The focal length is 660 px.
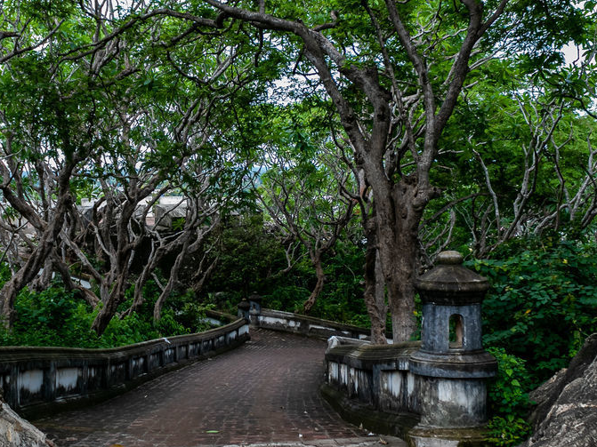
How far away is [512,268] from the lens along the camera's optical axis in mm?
8546

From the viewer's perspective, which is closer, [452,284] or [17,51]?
[452,284]

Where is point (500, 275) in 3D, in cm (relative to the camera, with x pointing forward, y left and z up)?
(860, -248, -66)

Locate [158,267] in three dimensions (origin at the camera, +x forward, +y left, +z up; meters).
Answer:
(27.76, 6.00, -1.90)

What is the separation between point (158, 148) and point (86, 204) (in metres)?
15.7

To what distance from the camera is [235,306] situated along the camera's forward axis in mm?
32634

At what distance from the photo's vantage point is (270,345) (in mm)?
26427

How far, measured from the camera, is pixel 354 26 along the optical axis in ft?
39.2

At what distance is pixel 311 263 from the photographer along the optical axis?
1236 inches

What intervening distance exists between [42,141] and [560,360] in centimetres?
938

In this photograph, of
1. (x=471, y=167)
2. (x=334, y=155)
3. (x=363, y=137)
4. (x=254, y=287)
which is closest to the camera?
(x=363, y=137)

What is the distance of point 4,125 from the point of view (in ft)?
44.6

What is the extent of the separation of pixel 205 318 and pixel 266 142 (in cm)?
890

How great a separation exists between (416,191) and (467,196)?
28.2 feet

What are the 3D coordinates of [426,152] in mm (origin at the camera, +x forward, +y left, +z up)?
(9323, -1715, 970)

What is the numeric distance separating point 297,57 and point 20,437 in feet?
30.8

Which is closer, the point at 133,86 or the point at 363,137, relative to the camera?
the point at 363,137

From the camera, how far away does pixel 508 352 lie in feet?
27.2

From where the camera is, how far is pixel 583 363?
675 centimetres

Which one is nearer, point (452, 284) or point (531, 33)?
point (452, 284)

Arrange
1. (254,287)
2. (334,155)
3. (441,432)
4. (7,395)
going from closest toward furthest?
(441,432) < (7,395) < (334,155) < (254,287)

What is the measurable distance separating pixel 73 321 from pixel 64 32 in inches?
242

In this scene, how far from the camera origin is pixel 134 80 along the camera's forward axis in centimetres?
1403
